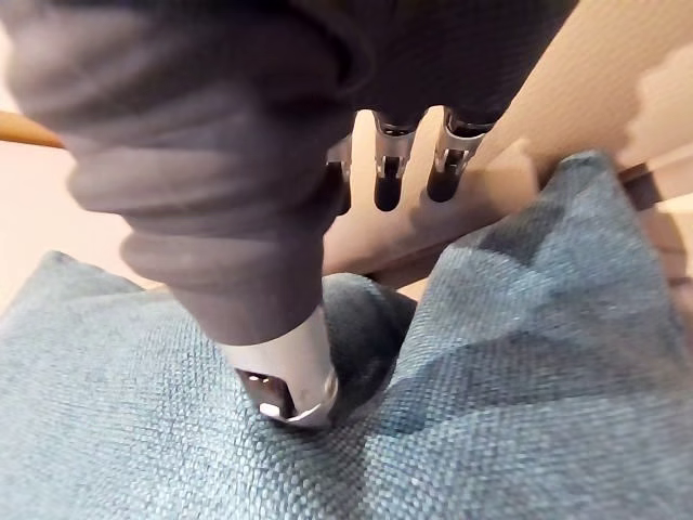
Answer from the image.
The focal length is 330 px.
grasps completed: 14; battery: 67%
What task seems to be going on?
Handling a cushion

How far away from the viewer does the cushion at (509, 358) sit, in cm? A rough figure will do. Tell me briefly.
The depth is 9 centimetres.

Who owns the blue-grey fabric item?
I can't tell who owns it from the photo.

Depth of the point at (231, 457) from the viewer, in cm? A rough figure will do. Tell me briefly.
Estimated at 8 centimetres.

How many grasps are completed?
14 grasps

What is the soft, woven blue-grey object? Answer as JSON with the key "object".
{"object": "cushion"}

